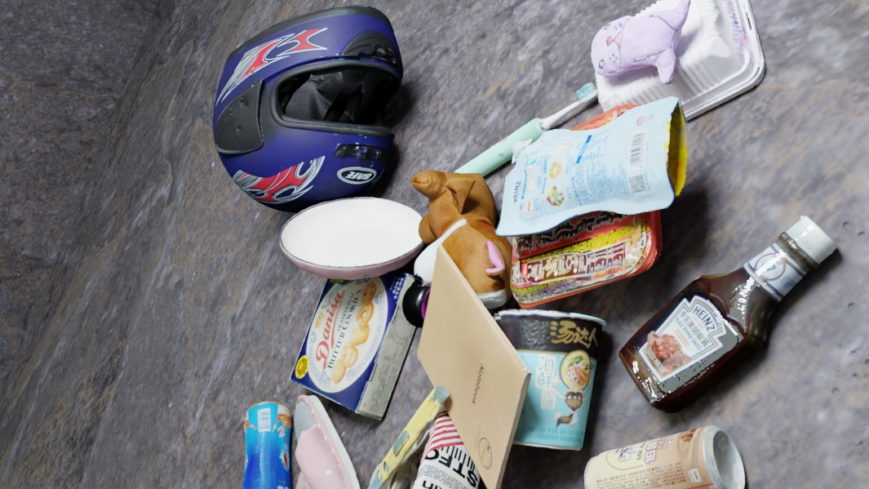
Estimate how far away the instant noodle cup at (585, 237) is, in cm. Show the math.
Opposite edges: (633, 105), (520, 306)
Physical size ≈ 23.0 cm
Apparent size = √((633 − 520)² + (306 − 105)²) = 231 px
Focal length ≈ 750 px
Distance = focal length × physical size ÷ apparent size = 750 × 23.0 ÷ 231 = 74.7 cm
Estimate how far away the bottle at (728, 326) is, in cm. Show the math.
Opposite edges: (638, 388), (823, 230)
Physical size ≈ 20.2 cm
Apparent size = √((823 − 638)² + (388 − 230)²) = 243 px
Distance = focal length × physical size ÷ apparent size = 750 × 20.2 ÷ 243 = 62.3 cm
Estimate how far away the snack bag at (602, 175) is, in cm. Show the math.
Opposite edges: (503, 185), (687, 148)
Physical size ≈ 17.3 cm
Apparent size = √((687 − 503)² + (185 − 148)²) = 188 px
Distance = focal length × physical size ÷ apparent size = 750 × 17.3 ÷ 188 = 69.0 cm
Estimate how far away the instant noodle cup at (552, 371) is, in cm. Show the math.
Opposite edges: (548, 310), (548, 448)
Physical size ≈ 13.0 cm
Apparent size = 448 − 310 = 138 px
Distance = focal length × physical size ÷ apparent size = 750 × 13.0 ÷ 138 = 70.7 cm
